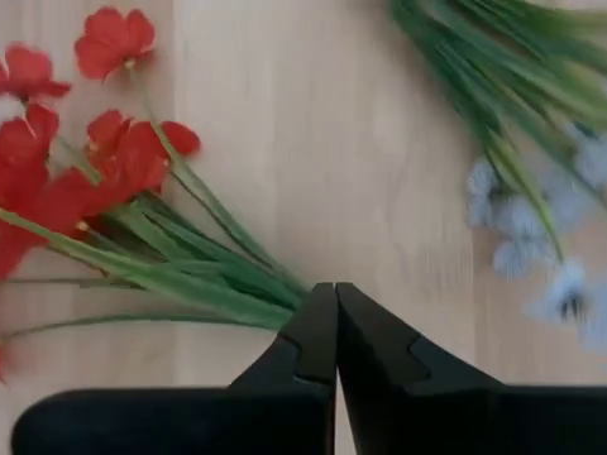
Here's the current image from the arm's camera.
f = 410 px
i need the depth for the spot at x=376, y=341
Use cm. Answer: 7
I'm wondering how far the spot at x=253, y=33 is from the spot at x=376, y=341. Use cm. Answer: 17
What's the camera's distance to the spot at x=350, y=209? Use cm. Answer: 20
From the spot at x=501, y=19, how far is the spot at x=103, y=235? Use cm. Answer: 21
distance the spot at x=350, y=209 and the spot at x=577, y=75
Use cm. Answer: 13
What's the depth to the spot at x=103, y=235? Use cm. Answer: 17
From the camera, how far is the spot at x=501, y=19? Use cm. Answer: 19
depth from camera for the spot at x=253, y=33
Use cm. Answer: 20
